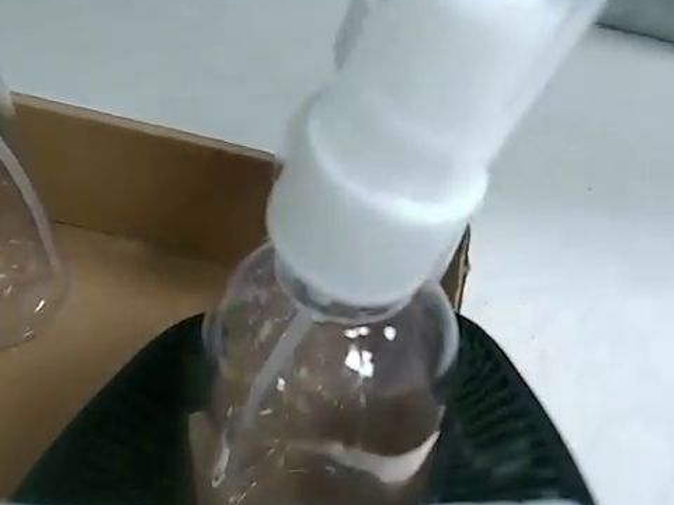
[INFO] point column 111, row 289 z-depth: 0.207 m
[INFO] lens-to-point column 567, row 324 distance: 0.222 m
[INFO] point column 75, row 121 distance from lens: 0.179 m
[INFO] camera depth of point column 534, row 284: 0.232 m
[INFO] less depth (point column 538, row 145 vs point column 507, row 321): Point column 507, row 321
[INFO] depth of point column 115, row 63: 0.282 m
